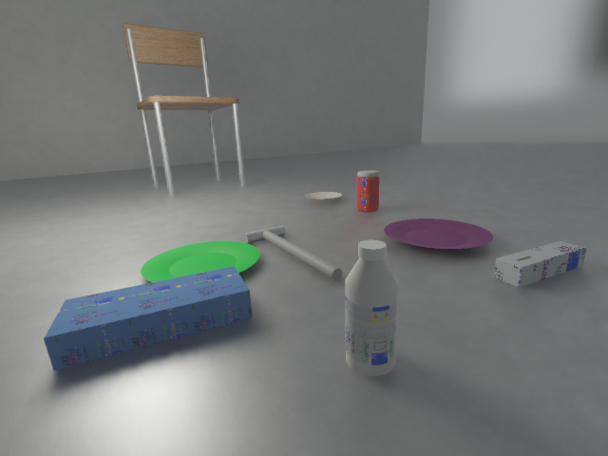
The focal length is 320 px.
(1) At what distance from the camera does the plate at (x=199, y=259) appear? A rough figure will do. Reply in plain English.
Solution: The plate at (x=199, y=259) has a depth from the camera of 73 cm.
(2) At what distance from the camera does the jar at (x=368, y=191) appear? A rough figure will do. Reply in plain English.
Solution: The jar at (x=368, y=191) has a depth from the camera of 107 cm.
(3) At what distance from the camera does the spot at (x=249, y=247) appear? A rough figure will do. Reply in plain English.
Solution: The spot at (x=249, y=247) has a depth from the camera of 76 cm.
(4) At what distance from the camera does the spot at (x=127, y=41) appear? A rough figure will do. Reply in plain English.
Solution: The spot at (x=127, y=41) has a depth from the camera of 166 cm.
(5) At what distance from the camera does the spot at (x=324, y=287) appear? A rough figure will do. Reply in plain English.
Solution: The spot at (x=324, y=287) has a depth from the camera of 58 cm.
